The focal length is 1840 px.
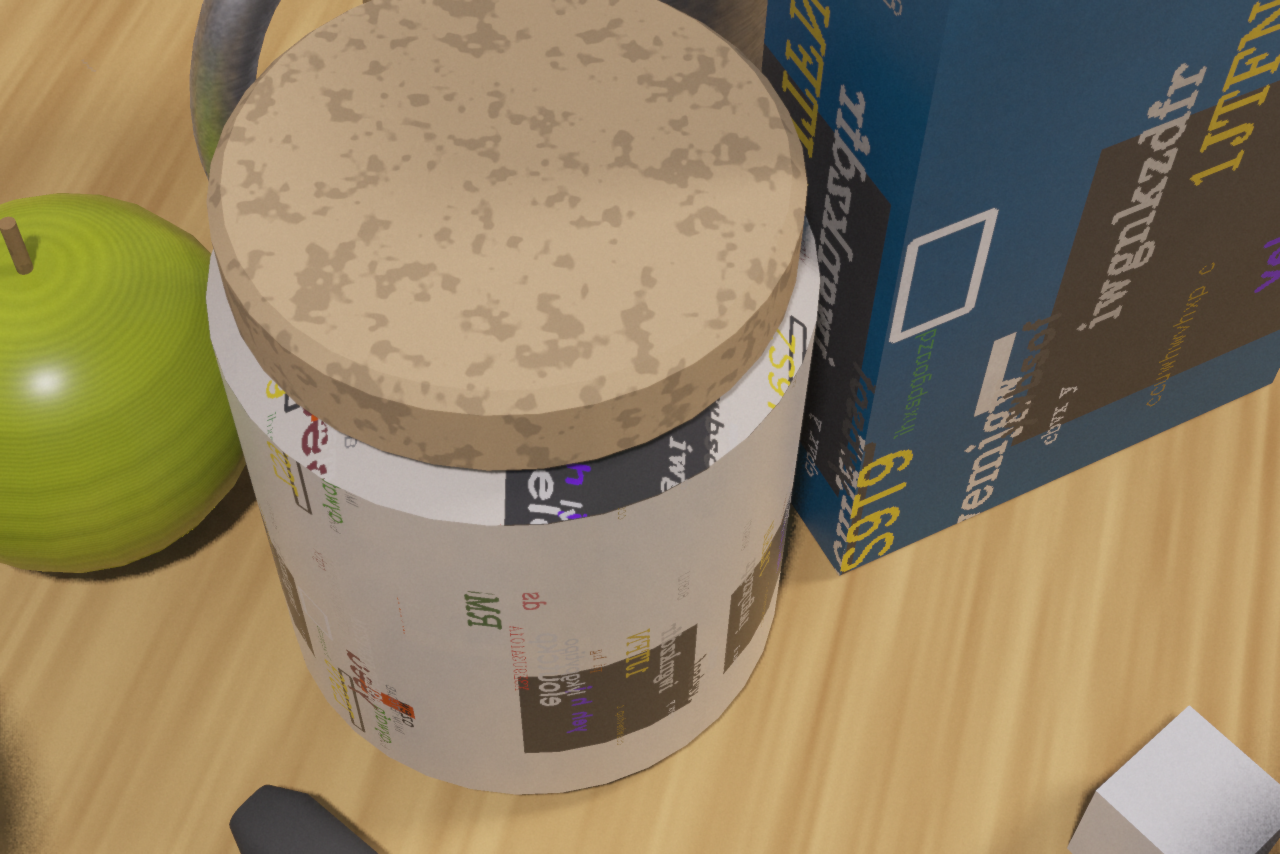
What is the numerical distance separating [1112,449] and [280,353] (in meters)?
0.168

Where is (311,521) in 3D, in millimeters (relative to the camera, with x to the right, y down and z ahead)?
(-42, 12, 237)

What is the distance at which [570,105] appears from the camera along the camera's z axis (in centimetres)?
23.4

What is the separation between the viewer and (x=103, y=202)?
292 millimetres

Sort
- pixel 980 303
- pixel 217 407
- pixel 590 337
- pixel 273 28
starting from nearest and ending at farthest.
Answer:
1. pixel 590 337
2. pixel 980 303
3. pixel 217 407
4. pixel 273 28

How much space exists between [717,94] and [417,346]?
54mm

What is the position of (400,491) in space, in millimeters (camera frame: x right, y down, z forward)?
(-29, 8, 222)

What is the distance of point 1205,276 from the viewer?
0.959 feet

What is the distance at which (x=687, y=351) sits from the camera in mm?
212

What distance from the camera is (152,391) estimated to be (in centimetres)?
27.6

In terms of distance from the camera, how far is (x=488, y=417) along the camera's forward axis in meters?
0.209

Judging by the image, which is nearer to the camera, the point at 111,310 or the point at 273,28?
the point at 111,310

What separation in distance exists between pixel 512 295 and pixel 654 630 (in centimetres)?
5.8

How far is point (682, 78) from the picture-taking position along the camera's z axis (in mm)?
237

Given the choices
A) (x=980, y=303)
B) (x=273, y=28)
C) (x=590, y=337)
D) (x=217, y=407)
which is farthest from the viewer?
(x=273, y=28)

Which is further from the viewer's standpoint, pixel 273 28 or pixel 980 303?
pixel 273 28

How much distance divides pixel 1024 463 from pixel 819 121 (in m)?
0.087

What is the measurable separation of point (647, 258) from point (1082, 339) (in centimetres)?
9.8

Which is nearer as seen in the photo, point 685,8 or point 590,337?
point 590,337

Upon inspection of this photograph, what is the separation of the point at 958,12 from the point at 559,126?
2.04 inches

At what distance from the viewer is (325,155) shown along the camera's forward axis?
22.8cm

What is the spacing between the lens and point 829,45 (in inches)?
9.53

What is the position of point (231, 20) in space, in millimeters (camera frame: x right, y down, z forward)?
(-59, -59, 266)
